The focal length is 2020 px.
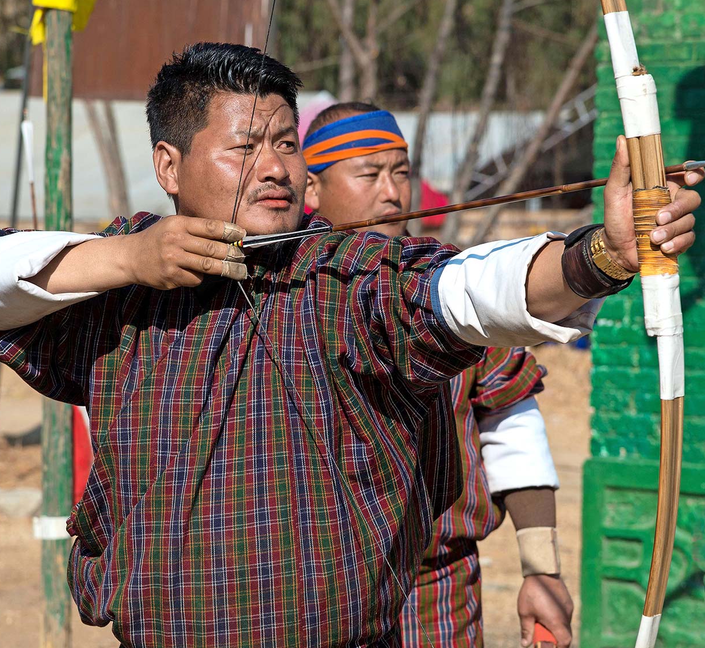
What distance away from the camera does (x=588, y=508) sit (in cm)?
771

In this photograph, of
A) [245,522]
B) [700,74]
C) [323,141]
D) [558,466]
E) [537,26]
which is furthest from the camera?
[537,26]

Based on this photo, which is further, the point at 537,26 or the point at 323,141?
the point at 537,26

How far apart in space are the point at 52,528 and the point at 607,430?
2184 millimetres

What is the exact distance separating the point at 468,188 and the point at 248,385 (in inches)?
645

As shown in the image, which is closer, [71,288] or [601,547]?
[71,288]

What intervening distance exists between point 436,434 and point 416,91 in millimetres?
18779

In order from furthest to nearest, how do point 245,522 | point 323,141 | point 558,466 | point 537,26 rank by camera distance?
1. point 537,26
2. point 558,466
3. point 323,141
4. point 245,522

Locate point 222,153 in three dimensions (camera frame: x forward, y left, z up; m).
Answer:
(3.70, 0.24, 0.31)

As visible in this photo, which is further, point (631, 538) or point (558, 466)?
point (558, 466)

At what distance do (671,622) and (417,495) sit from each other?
373cm

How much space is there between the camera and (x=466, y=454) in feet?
16.7

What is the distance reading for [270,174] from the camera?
363 centimetres

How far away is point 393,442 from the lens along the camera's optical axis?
358cm

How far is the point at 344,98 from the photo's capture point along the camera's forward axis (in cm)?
1906

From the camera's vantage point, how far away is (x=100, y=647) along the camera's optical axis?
9.56 metres

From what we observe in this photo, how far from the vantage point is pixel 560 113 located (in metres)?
20.7

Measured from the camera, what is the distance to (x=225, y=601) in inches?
133

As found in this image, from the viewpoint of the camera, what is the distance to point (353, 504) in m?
3.49

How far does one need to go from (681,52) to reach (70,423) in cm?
253

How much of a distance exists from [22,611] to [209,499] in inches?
284

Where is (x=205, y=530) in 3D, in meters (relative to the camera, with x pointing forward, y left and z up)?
(3.40, 0.25, -0.35)

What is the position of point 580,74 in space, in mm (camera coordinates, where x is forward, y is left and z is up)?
(22942, -2594, 2836)
